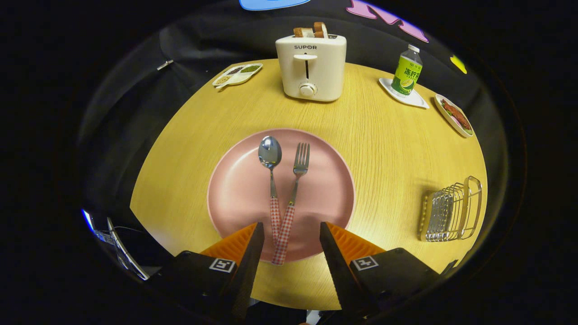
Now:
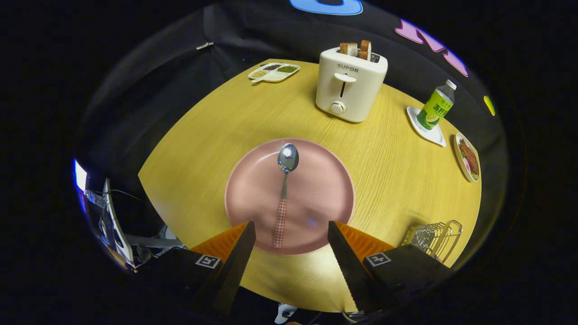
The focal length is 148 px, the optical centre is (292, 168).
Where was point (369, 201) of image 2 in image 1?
[370, 178]
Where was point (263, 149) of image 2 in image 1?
[240, 148]
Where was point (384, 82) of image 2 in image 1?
[349, 59]
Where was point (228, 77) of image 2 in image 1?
[195, 91]
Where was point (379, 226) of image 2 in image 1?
[390, 204]
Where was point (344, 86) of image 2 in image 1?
[307, 66]
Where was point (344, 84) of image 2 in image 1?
[306, 63]
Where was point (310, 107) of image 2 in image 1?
[281, 98]
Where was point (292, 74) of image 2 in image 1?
[256, 72]
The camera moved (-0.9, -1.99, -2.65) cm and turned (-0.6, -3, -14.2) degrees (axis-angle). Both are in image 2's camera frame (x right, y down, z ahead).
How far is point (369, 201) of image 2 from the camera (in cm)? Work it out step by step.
Match in image 1: (370, 178)
Lens distortion: too large to triangulate
Depth ≈ 22.7 cm
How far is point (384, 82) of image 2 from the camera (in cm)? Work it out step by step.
Match in image 1: (349, 59)
Lens distortion: too large to triangulate
Depth ≈ 40.7 cm
